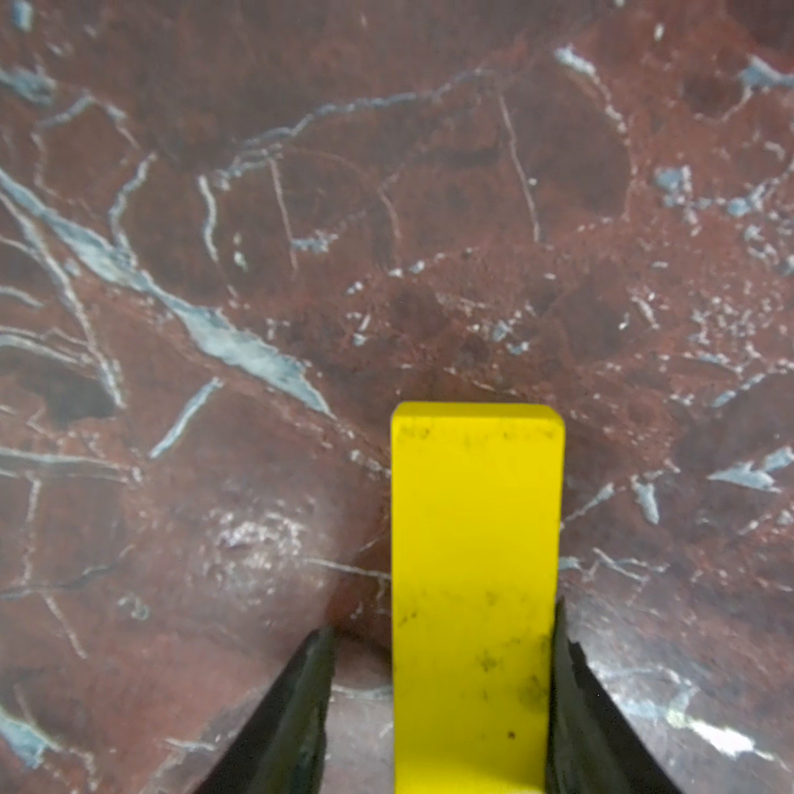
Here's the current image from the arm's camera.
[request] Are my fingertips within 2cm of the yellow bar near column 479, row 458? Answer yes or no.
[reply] No.
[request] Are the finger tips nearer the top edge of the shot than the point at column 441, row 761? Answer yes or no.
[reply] Yes.
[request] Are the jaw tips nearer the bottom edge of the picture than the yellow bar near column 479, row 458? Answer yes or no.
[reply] Yes.
